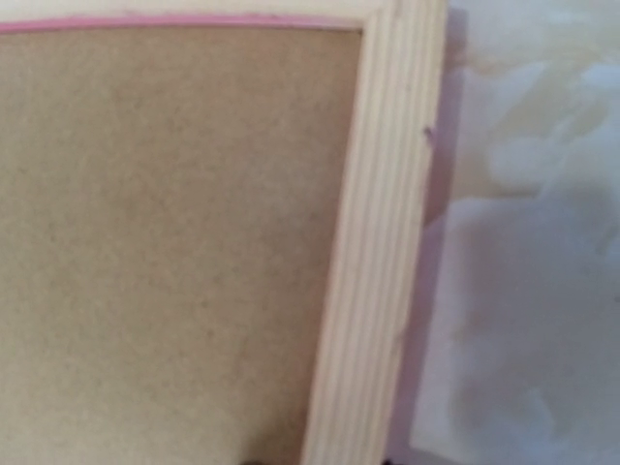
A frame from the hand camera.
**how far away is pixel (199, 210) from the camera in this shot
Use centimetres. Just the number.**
10.1

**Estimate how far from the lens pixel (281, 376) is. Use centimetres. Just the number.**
9.8

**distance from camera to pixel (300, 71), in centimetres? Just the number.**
9.7

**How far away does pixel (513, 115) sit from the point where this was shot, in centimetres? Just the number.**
9.5

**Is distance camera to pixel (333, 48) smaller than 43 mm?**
no

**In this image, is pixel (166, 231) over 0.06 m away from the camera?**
yes

